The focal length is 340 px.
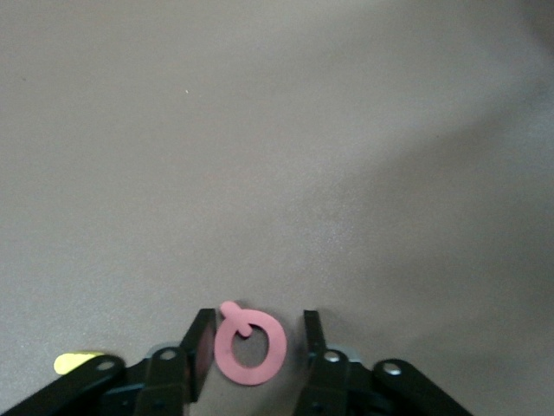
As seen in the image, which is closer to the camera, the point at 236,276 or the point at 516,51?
the point at 236,276

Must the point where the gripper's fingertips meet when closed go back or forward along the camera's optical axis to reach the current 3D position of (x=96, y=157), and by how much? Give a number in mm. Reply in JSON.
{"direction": "forward", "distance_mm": 19}

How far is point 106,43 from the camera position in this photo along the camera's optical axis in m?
0.21

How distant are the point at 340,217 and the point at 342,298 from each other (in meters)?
0.04

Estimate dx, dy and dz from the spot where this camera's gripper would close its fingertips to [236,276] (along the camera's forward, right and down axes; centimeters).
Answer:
(0.0, -1.1, -3.0)

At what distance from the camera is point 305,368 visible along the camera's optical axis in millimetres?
152

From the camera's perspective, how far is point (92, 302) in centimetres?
16.1

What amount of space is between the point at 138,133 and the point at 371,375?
6.54 inches

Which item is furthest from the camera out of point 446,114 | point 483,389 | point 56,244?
point 446,114

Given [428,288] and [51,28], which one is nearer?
[428,288]

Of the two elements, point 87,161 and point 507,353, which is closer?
point 507,353

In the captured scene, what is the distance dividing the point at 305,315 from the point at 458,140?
12.8 cm

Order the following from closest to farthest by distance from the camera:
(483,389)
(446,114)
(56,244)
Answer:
(483,389)
(56,244)
(446,114)

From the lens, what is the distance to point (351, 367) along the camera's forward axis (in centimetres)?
11.5

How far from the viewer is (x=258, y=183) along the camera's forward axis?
0.586 ft

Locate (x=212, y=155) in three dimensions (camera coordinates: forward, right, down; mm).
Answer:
(183, -37, -31)

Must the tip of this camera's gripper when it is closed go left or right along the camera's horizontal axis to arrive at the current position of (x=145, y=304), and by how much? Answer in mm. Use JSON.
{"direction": "left", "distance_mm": 54}

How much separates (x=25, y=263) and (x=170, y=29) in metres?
0.16

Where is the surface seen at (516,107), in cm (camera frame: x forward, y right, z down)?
(19.2, 13.6, -6.0)

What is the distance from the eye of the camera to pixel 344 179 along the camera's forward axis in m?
0.18

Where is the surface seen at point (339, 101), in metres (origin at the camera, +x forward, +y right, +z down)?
(0.193, 0.035, -0.063)

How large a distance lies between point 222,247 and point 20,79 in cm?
16.1

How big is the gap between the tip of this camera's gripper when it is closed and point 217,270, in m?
0.04

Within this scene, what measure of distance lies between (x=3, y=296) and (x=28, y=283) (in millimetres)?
12

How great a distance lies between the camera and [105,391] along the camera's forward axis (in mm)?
102

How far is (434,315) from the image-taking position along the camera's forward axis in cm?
15.9

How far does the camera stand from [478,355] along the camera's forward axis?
15.3 cm
